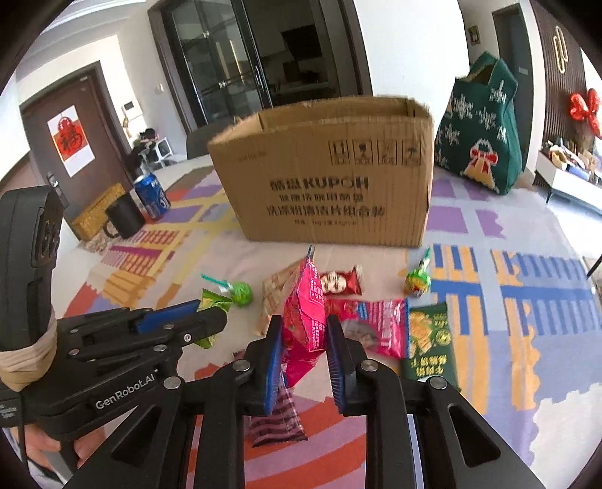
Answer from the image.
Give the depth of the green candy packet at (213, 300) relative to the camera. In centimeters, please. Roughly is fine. 16 cm.
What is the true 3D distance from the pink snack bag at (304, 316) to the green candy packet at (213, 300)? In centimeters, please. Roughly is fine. 9 cm.
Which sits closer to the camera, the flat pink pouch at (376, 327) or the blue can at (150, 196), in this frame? The flat pink pouch.
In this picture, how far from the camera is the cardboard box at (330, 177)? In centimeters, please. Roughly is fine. 21 cm.
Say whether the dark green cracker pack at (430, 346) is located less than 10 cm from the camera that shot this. No.
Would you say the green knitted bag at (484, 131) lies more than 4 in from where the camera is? Yes.
